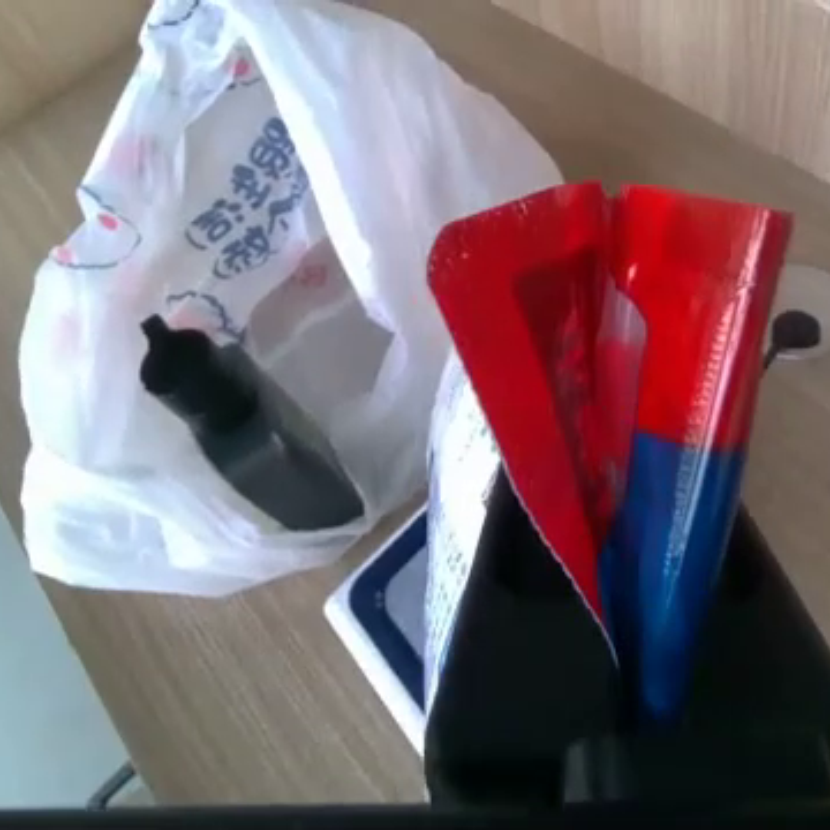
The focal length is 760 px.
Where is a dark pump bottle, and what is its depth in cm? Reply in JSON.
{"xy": [263, 441], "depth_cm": 31.1}
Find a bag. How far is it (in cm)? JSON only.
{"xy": [305, 146], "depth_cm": 35.1}
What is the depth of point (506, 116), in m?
0.408
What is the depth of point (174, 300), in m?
0.453
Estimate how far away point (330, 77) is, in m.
0.345
